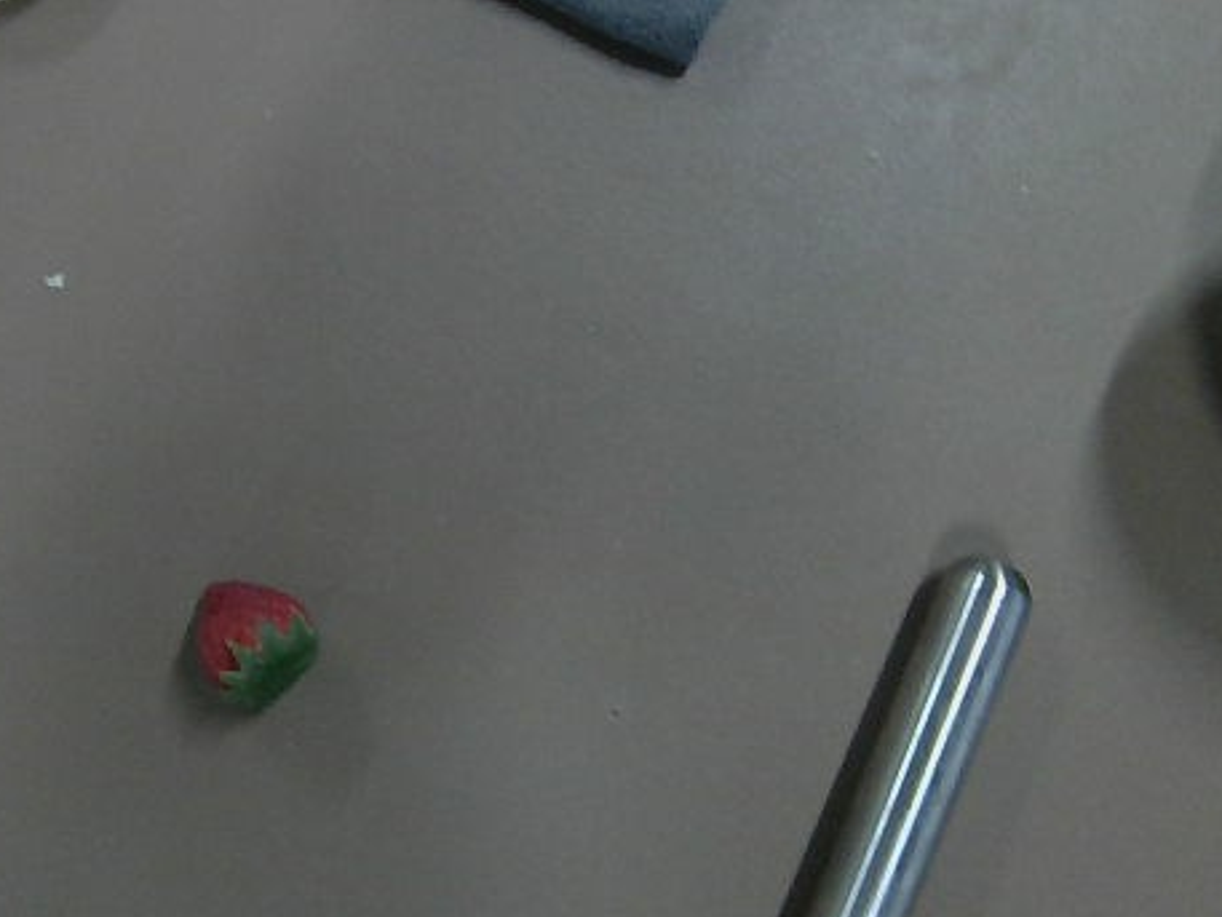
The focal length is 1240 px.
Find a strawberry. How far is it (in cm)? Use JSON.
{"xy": [252, 634], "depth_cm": 32.5}
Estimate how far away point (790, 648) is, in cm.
35.4
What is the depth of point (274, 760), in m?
0.349
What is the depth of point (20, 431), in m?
0.358
